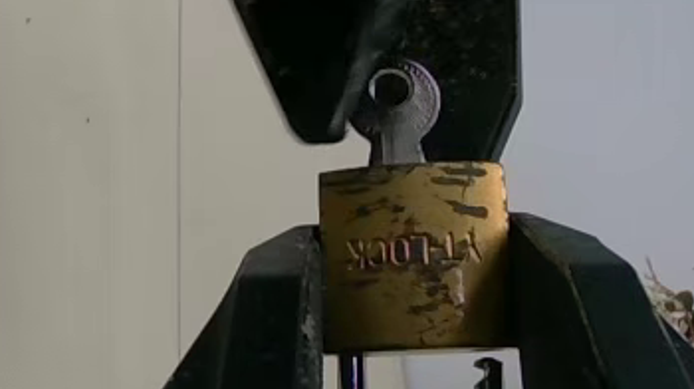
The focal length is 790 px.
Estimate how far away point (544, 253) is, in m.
0.085
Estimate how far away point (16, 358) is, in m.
0.232
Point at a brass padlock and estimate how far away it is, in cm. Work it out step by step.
Pixel: (411, 255)
Endpoints: (412, 163), (418, 347)
Apparent size = sqrt((418 - 412)**2 + (347 - 163)**2) = 184 px
Real size ~ 2.3 cm
Distance from the camera = focal length * real size / apparent size = 790 * 2.3 / 184 = 9.9 cm
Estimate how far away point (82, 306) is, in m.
0.269
